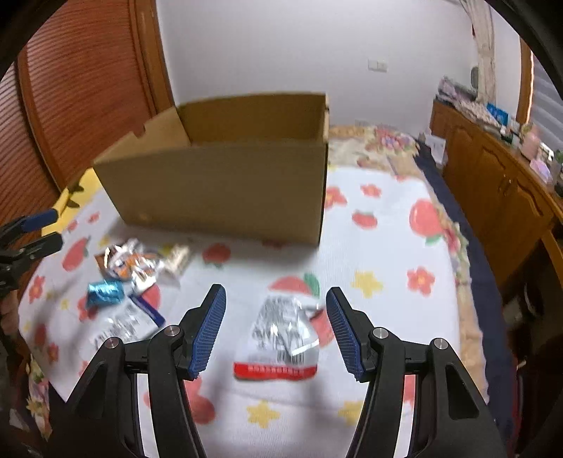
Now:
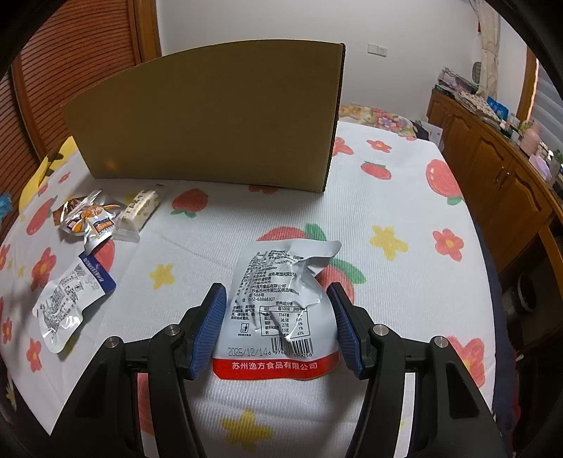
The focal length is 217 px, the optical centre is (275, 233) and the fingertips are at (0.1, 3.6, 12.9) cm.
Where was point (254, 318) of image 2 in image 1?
[269, 338]
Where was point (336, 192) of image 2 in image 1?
[330, 243]
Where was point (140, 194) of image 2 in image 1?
[176, 248]
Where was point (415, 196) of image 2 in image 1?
[396, 240]
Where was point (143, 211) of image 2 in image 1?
[181, 263]
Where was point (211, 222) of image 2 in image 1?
[234, 272]
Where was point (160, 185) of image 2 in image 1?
[190, 240]
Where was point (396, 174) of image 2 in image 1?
[382, 220]
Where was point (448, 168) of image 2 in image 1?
[434, 205]
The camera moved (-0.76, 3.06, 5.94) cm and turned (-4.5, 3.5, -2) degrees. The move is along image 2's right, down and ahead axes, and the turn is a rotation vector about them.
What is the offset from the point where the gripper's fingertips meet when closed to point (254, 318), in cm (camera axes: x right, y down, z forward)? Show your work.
Match in image 1: (269, 338)
Lens distortion: small
With the camera's turn undone = (269, 338) rotated by (4.5, -3.5, 2) degrees = (253, 318)
Shift in x = 253 - 254 = -1 px, too small to triangulate
Estimated depth ≈ 9.8 cm
Right of the camera ≈ -1.0 cm
Down from the camera ≈ 4.1 cm
Offset = (right, down, depth) - fingertips = (-1.0, 4.1, 9.8) - (0.1, 3.6, 12.9) = (-1.1, 0.5, -3.1) cm
Between the fingers? maybe
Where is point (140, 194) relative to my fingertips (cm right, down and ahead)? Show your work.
Match in image 1: (176, 248)
Lens distortion: too large to triangulate
Estimated depth ≈ 16.5 cm
Right of the camera ≈ -12.0 cm
Down from the camera ≈ -3.5 cm
Offset = (right, down, depth) - fingertips = (-12.0, -3.5, 16.5) - (0.1, 3.6, 12.9) = (-12.1, -7.1, 3.6) cm
Between the fingers? no
